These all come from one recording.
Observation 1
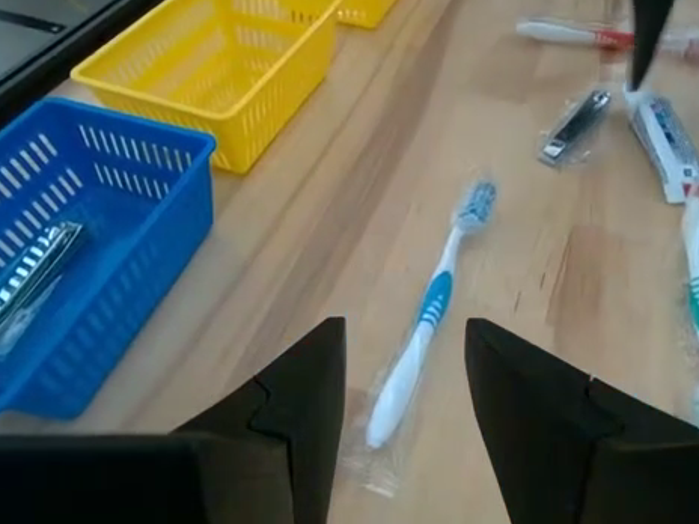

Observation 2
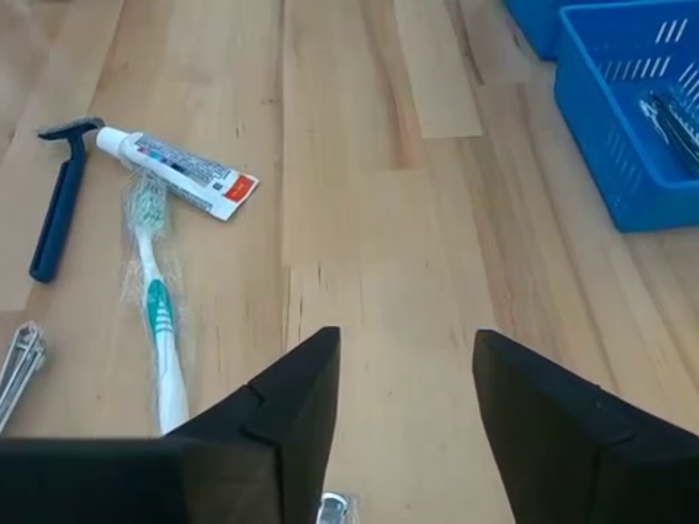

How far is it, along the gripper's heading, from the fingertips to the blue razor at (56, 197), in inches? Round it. 7
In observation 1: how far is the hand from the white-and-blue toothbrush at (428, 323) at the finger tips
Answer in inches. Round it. 5
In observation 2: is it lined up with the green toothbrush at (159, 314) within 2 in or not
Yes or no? no
